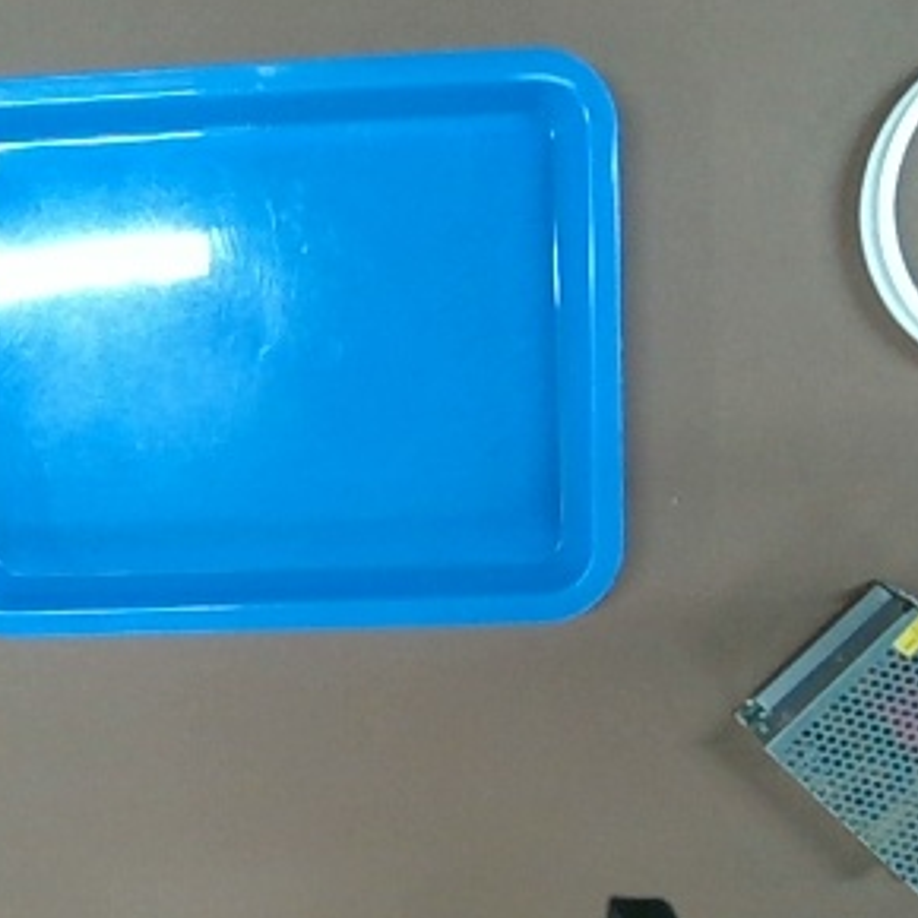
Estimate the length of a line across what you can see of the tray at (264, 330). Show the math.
True size ≈ 26.3 cm
Edges: (254, 65), (282, 628)
Size in pixels = √((282 - 254)² + (628 - 65)²) = 564 px
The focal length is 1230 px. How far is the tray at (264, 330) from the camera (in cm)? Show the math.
Distance = focal length · true size / size in pixels = 1230 · 26.3 / 564 = 57.4 cm
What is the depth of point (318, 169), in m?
0.59
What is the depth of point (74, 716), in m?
0.63
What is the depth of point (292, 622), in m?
0.59
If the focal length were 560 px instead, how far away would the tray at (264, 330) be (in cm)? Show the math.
Distance = focal length · true size / size in pixels = 560 · 26.3 / 564 = 26.1 cm
